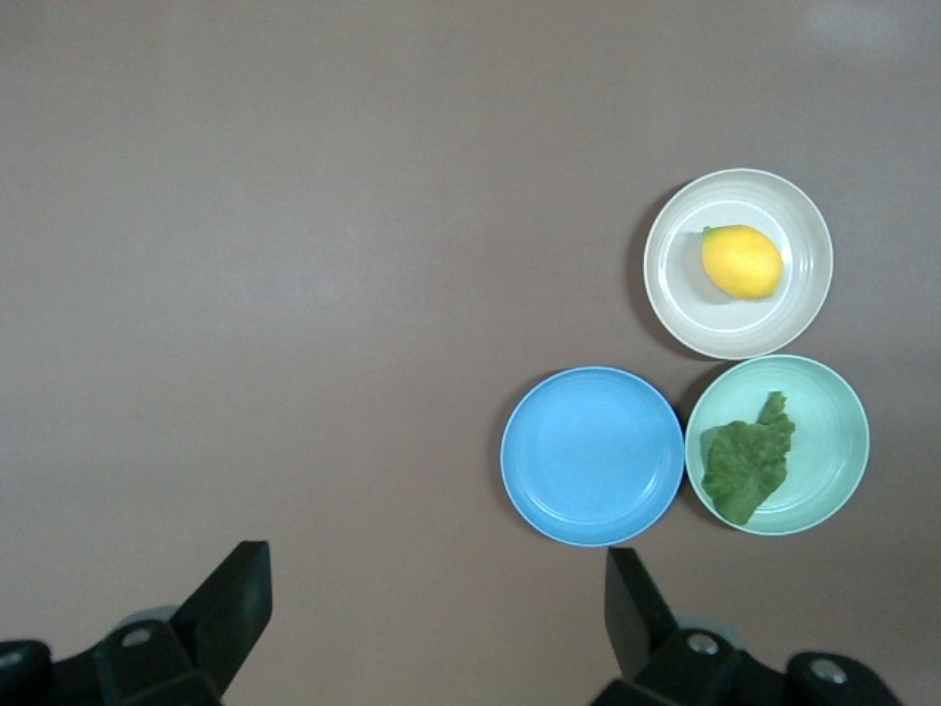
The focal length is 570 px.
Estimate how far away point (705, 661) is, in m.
0.100
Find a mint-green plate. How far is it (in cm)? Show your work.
Pixel: (828, 456)
Edge pixels: (685, 444), (868, 444)
Size in the image = 868 - 685 = 183 px
True size ≈ 19.6 cm
Distance = focal length * true size / size in the image = 570 * 19.6 / 183 = 61.0 cm
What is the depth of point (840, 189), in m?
0.608
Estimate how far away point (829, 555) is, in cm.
63.8
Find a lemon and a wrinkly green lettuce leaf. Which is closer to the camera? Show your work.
Lemon: pixel (743, 264), depth ≈ 55.0 cm
Wrinkly green lettuce leaf: pixel (746, 464), depth ≈ 61.9 cm
Depths: 55.0 < 61.9
Closer: lemon
